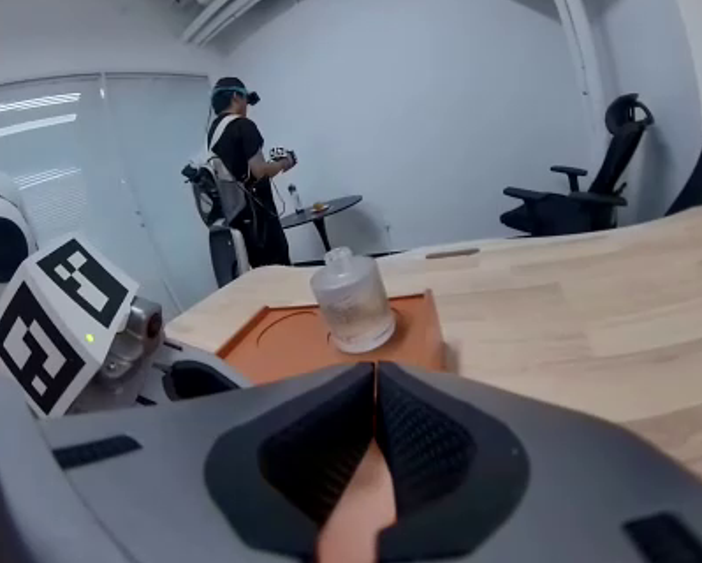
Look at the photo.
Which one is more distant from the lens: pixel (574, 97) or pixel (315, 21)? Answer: pixel (315, 21)
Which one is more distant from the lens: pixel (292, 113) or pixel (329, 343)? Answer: pixel (292, 113)
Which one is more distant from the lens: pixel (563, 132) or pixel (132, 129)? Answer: pixel (132, 129)
